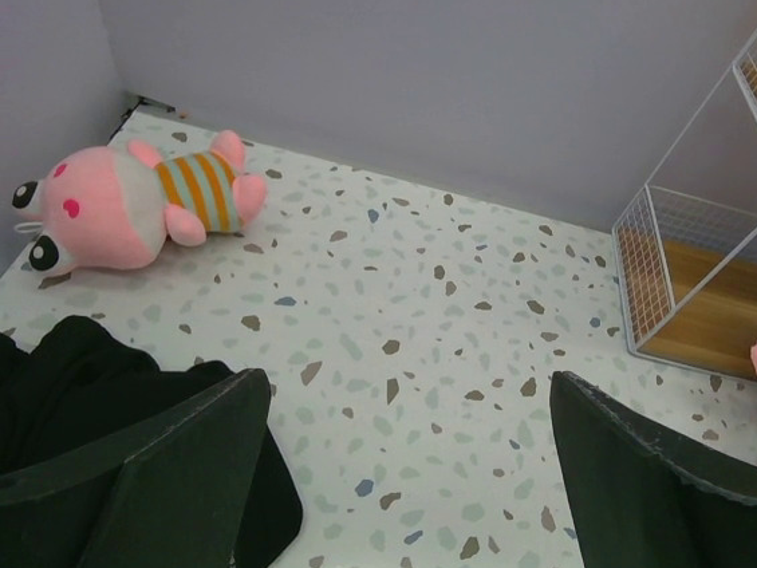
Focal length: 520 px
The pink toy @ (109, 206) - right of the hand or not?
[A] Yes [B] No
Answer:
B
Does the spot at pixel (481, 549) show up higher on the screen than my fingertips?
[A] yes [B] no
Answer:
B
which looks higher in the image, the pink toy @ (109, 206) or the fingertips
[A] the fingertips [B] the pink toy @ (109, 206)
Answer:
B
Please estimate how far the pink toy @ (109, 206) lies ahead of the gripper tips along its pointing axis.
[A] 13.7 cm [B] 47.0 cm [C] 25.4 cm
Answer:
C
